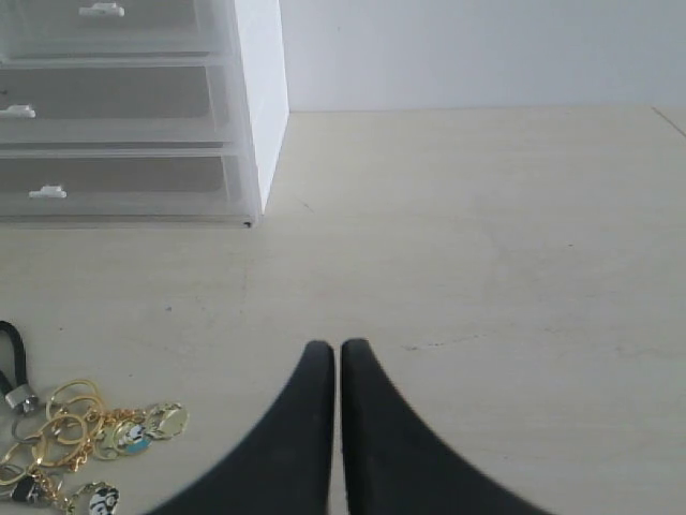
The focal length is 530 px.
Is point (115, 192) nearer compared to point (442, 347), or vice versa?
point (442, 347)

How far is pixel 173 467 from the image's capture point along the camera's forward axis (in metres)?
0.288

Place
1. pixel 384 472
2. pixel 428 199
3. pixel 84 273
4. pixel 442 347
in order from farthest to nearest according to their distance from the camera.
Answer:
pixel 428 199, pixel 84 273, pixel 442 347, pixel 384 472

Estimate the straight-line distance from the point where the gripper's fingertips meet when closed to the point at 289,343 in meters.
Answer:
0.243

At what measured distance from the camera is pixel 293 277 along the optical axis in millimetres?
414

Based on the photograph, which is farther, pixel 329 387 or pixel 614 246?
pixel 614 246

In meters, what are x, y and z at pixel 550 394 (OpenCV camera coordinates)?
(0.126, 0.095, 0.321)

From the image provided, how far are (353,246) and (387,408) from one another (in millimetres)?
360

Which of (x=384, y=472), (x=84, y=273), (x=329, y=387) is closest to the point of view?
(x=384, y=472)

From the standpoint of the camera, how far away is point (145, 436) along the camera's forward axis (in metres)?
0.303

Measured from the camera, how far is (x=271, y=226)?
47.0 centimetres

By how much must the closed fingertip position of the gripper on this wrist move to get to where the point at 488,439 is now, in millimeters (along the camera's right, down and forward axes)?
(82, 81, 177)

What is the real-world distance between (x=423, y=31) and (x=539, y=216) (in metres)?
0.266

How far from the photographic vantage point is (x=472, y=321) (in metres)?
0.371

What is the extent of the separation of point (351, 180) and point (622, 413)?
1.033ft

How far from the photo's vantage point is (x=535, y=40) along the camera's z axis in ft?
1.999

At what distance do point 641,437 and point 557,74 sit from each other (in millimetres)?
461

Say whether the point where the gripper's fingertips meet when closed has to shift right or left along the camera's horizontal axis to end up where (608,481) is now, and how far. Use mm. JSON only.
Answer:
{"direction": "right", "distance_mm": 139}

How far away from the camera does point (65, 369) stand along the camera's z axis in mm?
343

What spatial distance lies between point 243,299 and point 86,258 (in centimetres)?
14.8

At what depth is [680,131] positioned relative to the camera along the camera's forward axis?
612 mm

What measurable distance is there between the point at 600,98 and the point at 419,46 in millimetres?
233

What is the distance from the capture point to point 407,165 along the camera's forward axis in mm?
558

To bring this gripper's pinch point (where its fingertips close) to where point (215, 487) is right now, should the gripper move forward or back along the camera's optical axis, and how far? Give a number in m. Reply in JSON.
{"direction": "back", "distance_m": 0.056}

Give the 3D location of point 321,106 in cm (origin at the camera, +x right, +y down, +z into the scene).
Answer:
(-2.6, -16.4, 66.7)

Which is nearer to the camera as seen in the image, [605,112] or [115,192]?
[115,192]

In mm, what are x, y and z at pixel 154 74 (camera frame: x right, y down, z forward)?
(-141, -123, 403)
